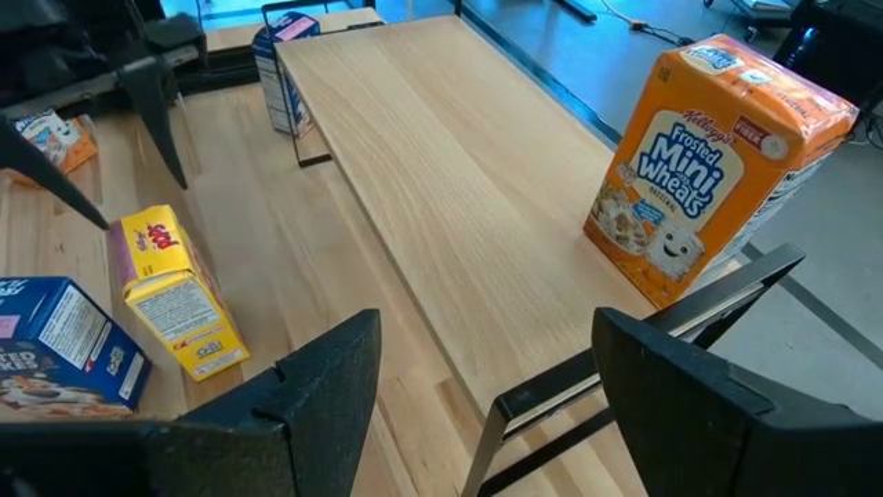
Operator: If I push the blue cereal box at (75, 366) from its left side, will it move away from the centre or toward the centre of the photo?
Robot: toward the centre
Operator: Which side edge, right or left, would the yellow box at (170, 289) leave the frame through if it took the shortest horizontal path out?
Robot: left
